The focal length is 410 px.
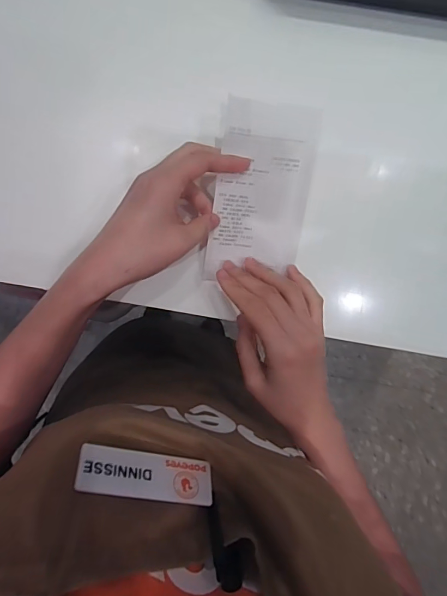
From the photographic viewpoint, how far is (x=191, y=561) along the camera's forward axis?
0.681 ft

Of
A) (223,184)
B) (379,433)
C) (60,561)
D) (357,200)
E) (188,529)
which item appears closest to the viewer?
(60,561)

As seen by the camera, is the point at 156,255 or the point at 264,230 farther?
the point at 264,230

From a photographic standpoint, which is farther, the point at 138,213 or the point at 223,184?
the point at 223,184

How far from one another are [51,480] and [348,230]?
350mm

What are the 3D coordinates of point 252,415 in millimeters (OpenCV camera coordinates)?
(25, 102, 355)

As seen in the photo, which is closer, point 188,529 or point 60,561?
point 60,561

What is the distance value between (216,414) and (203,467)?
0.072 m

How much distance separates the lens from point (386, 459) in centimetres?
144.6

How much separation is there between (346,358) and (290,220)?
1.081 meters

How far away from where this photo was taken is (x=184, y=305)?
1.204 feet

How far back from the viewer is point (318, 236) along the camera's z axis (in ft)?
1.425

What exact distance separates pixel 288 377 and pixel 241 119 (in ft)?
0.674

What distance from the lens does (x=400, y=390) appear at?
4.743ft

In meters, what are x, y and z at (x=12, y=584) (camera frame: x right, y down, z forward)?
(-0.087, 0.118, 0.162)

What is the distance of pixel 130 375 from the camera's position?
476 millimetres

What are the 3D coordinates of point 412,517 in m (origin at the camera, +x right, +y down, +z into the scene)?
(0.664, 0.773, 1.483)

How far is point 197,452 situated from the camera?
0.767ft

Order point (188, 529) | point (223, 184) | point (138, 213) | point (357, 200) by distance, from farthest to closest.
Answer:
point (357, 200), point (223, 184), point (138, 213), point (188, 529)

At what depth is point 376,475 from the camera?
144.2 cm

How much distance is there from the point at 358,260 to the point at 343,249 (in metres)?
0.018

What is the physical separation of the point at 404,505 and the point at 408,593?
1310mm

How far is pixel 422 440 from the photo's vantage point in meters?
1.480
